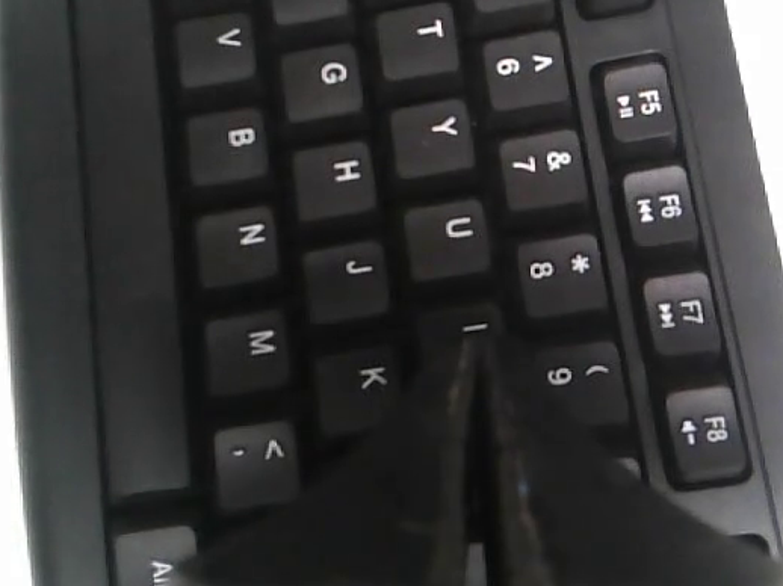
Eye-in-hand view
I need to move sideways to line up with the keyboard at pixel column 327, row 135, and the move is 0.028 m to the left.
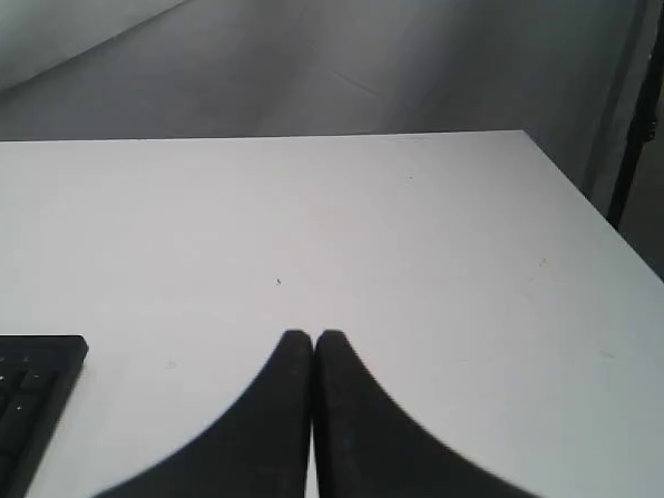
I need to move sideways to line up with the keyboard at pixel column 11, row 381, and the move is 0.163 m to the left.
